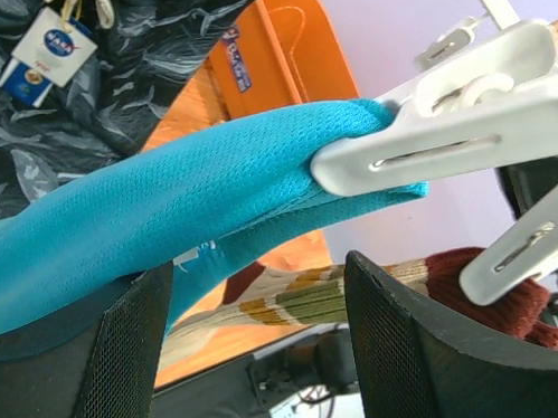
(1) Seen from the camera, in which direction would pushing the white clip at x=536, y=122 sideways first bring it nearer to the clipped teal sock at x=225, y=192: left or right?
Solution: left
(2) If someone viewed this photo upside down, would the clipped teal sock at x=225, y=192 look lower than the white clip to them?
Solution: no
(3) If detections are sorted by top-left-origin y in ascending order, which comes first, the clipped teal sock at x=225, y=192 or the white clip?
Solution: the white clip
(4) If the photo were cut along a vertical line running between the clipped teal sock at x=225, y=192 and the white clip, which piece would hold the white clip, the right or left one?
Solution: right
